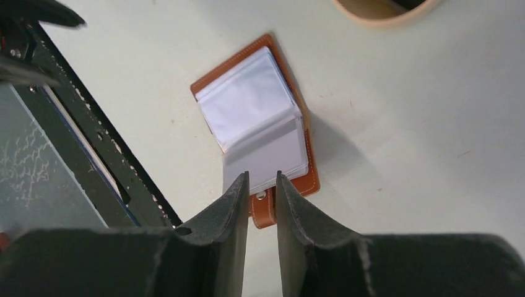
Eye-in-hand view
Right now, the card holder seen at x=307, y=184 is 6.3 cm from the gripper tips.
